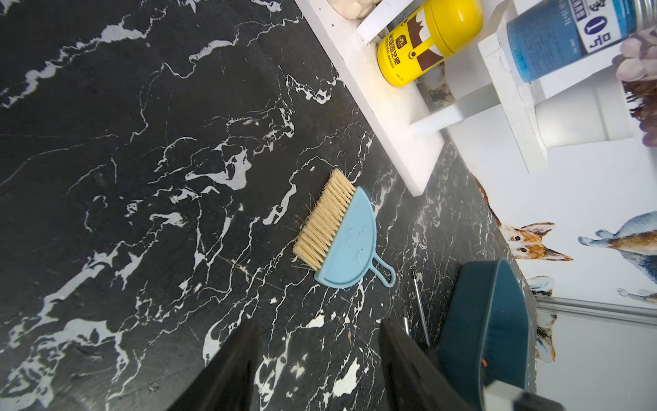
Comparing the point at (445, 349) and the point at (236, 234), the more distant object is the point at (445, 349).
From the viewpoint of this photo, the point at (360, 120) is 13 inches away.
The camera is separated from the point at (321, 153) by 11 inches.
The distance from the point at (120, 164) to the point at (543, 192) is 30 inches.
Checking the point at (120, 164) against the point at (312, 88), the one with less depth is the point at (120, 164).
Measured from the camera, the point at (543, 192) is 21 inches away.
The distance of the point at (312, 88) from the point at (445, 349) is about 15 inches.
